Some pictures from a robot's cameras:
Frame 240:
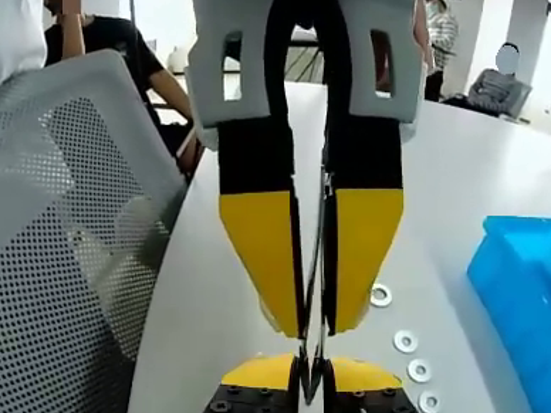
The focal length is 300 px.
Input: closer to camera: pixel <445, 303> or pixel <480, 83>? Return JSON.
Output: {"estimate": "pixel <445, 303>"}
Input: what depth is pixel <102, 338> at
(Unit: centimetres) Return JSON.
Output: {"estimate_cm": 15.7}
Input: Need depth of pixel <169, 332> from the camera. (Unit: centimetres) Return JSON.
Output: {"estimate_cm": 15.9}
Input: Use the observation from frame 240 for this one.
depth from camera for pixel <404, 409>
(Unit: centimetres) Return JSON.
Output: {"estimate_cm": 6.1}
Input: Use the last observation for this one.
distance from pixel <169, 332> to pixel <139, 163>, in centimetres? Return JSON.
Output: {"estimate_cm": 15.5}
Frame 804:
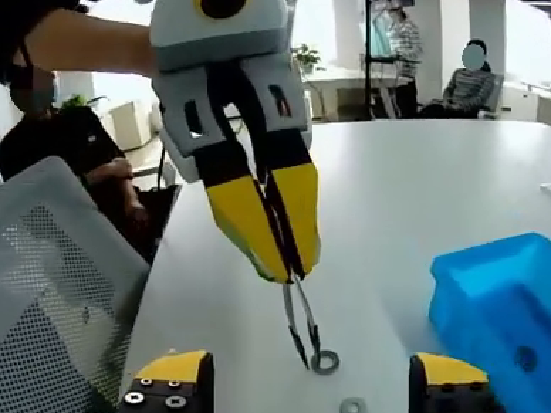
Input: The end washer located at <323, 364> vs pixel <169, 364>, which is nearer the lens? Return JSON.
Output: {"estimate": "pixel <169, 364>"}
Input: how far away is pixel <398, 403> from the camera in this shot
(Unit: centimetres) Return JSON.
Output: {"estimate_cm": 14.0}
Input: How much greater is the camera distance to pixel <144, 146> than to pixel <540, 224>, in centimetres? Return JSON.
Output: {"estimate_cm": 358.1}
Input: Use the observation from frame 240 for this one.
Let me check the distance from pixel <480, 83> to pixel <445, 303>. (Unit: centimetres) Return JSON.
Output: {"estimate_cm": 246.1}
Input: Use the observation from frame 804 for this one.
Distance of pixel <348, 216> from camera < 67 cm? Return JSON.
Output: {"estimate": true}
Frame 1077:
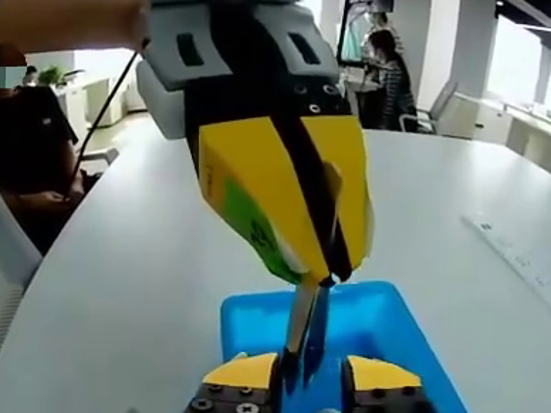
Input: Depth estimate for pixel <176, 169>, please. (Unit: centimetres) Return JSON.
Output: {"estimate_cm": 49.5}
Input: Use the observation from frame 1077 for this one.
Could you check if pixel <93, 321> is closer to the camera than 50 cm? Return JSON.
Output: {"estimate": true}
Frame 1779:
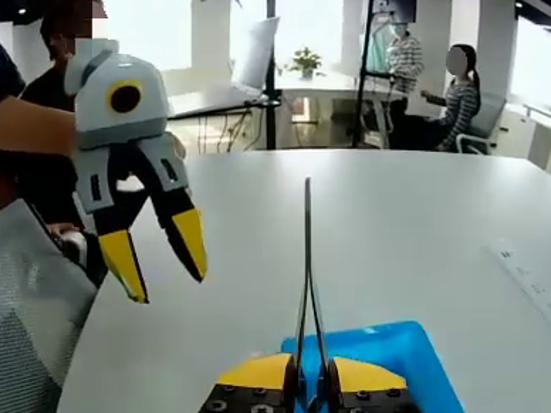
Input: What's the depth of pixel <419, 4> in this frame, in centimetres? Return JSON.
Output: {"estimate_cm": 324.2}
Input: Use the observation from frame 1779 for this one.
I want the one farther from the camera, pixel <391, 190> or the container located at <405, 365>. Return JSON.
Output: {"estimate": "pixel <391, 190>"}
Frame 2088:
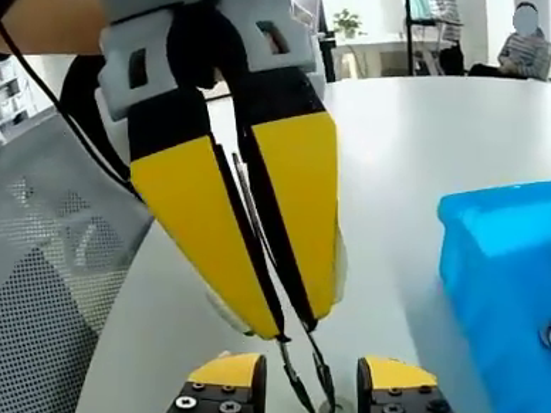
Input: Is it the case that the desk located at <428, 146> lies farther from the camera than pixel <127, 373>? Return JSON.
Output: {"estimate": true}
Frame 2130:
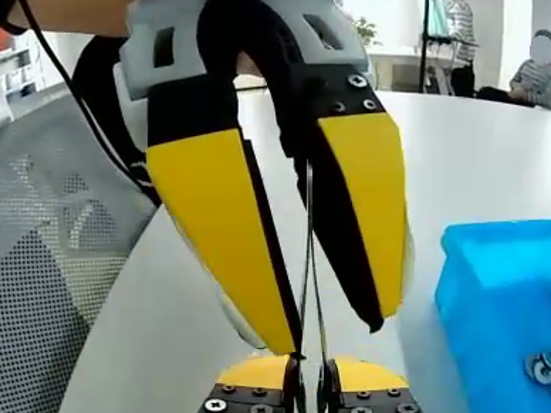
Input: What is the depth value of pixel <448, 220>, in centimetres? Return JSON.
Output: {"estimate_cm": 23.2}
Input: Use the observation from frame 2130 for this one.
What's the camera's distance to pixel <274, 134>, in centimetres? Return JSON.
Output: {"estimate_cm": 45.1}
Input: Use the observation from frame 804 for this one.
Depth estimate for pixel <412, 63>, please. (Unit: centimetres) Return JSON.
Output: {"estimate_cm": 180.6}
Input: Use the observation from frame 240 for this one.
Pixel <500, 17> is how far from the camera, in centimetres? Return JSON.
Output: {"estimate_cm": 253.6}
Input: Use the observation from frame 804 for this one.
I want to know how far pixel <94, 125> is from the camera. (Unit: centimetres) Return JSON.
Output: {"estimate_cm": 92.6}
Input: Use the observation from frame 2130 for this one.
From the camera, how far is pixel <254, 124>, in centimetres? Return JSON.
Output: {"estimate_cm": 50.3}
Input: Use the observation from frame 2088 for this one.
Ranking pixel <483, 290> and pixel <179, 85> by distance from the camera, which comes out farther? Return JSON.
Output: {"estimate": "pixel <483, 290>"}
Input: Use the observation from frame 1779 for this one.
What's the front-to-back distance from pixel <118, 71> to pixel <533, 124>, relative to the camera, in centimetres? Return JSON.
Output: {"estimate_cm": 181.3}
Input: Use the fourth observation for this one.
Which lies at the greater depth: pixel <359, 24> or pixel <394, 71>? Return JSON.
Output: {"estimate": "pixel <359, 24>"}
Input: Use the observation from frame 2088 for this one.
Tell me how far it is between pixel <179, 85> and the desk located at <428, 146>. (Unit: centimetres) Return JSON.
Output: {"estimate_cm": 30.9}
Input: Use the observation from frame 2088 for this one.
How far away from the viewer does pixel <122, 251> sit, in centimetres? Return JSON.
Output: {"estimate_cm": 26.4}
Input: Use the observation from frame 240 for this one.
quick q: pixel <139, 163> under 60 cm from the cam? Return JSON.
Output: {"estimate": true}
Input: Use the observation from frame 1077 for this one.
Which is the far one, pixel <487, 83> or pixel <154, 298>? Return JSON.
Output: {"estimate": "pixel <487, 83>"}
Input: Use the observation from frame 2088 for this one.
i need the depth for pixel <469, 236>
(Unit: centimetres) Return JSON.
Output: {"estimate_cm": 11.6}
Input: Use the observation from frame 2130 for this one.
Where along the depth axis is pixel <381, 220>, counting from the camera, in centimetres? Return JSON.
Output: {"estimate_cm": 6.4}
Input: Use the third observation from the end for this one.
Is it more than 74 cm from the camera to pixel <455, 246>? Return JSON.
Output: {"estimate": false}
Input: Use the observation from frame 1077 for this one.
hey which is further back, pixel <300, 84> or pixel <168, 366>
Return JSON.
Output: {"estimate": "pixel <168, 366>"}
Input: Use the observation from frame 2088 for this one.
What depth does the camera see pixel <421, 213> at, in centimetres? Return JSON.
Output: {"estimate_cm": 21.7}
